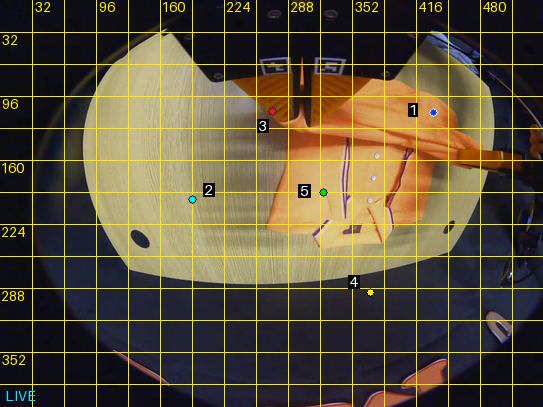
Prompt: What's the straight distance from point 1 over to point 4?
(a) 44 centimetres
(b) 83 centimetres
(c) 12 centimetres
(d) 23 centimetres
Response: (a)

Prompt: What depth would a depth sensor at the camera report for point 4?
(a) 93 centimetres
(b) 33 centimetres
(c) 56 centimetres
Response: (b)

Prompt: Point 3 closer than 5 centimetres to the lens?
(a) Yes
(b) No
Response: (b)

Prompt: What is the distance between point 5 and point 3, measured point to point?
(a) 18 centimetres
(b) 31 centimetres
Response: (a)

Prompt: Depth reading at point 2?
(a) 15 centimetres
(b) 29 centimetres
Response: (b)

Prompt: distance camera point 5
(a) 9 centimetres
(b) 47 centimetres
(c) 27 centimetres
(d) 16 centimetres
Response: (c)

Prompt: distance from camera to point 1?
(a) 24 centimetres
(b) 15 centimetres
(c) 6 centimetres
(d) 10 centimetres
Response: (b)

